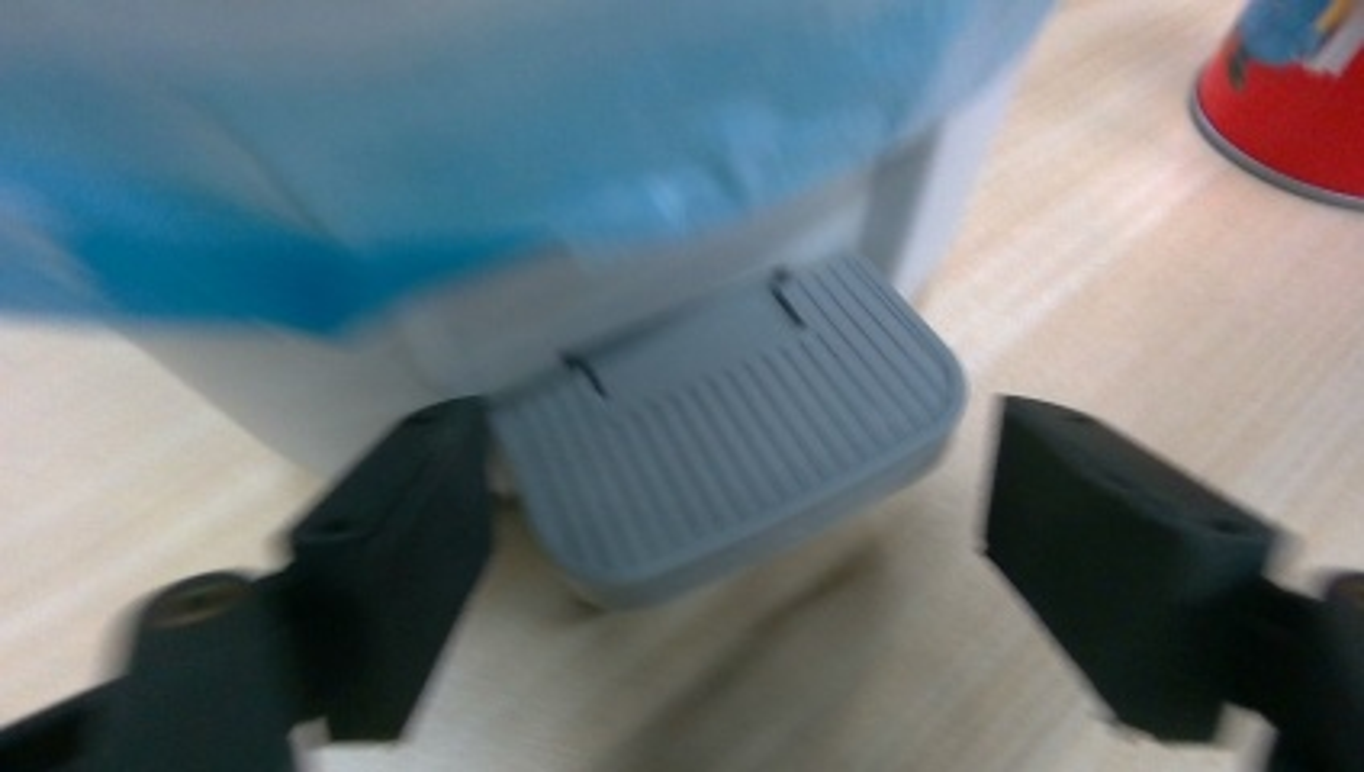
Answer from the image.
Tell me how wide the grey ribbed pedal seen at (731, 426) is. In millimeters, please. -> Maybe 60 millimeters.
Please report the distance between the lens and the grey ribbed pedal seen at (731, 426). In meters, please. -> 0.109 meters or so.
